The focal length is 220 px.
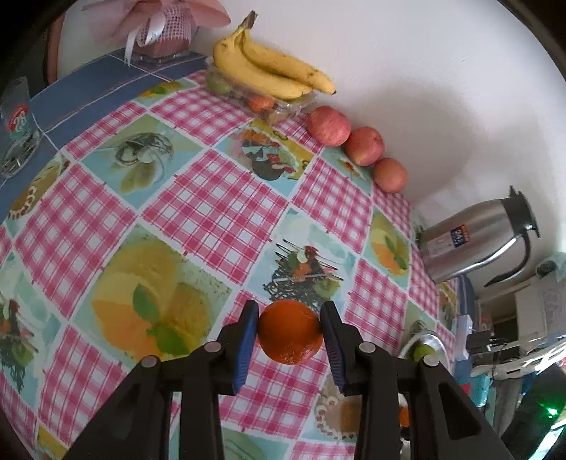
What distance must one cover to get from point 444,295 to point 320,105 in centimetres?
48.7

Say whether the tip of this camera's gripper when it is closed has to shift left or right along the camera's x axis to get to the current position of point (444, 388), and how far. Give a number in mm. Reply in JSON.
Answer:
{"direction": "right", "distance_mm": 56}

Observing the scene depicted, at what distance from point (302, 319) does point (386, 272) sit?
0.241 meters

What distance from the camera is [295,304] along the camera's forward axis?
0.115 meters

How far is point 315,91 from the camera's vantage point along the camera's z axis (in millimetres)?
338

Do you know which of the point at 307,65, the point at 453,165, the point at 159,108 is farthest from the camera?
the point at 453,165

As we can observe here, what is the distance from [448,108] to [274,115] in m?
0.326

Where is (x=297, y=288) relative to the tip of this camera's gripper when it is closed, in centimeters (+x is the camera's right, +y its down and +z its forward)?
(1.1, 0.7, 9.3)

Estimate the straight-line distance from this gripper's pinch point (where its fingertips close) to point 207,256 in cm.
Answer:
9.8

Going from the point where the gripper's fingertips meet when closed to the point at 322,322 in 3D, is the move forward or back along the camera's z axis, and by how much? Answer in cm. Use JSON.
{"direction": "back", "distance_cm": 2.1}

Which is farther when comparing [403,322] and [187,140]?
[403,322]

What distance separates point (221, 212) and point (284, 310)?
0.141 metres

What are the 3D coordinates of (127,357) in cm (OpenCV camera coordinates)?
(-12.8, 8.7, 12.3)

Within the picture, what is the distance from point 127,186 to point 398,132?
0.452m

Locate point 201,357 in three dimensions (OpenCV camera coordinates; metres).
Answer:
(-0.032, 0.040, 0.069)

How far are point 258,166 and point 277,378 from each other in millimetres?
239

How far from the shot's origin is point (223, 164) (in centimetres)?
23.5

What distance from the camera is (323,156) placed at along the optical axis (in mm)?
334

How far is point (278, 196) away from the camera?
0.256m

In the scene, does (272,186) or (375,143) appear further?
(375,143)

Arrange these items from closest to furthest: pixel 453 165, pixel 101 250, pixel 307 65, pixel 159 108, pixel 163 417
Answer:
pixel 163 417 → pixel 101 250 → pixel 159 108 → pixel 307 65 → pixel 453 165

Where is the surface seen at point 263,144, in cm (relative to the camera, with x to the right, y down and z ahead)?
(-3.3, -14.4, 27.5)

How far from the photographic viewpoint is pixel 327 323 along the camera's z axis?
10.0 centimetres

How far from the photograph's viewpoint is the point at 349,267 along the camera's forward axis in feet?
0.887

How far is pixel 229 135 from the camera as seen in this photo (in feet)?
0.829

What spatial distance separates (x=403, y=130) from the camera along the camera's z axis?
336mm
